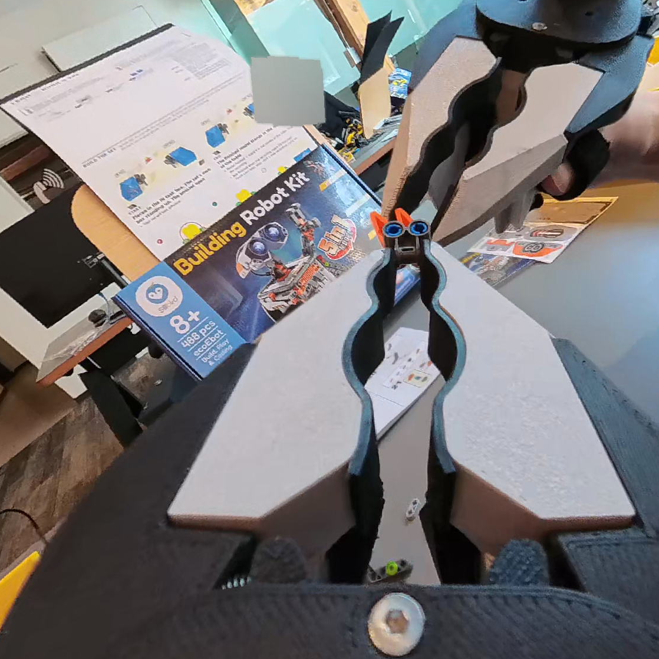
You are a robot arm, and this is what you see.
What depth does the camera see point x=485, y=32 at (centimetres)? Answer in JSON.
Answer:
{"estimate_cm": 19.1}
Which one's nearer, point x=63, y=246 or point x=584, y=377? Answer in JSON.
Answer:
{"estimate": "point x=584, y=377"}
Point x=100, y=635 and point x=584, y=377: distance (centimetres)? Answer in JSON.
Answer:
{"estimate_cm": 7.8}
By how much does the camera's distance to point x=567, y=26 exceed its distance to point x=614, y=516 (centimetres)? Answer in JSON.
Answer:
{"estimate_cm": 11.4}
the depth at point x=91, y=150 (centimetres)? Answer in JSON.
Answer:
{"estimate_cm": 64.8}
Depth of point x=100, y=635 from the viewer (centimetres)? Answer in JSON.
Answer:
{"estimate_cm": 6.1}
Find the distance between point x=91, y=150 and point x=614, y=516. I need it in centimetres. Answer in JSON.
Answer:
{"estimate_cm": 72.2}
